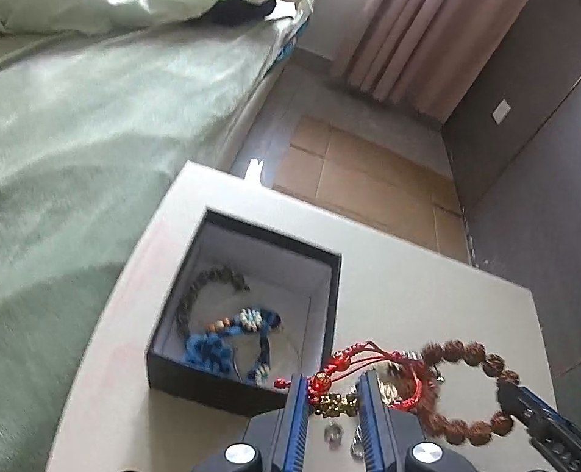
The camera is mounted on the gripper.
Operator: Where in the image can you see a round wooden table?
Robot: I don't see the round wooden table anywhere in the frame.
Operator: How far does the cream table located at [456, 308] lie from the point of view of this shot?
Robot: 35.7 centimetres, roughly.
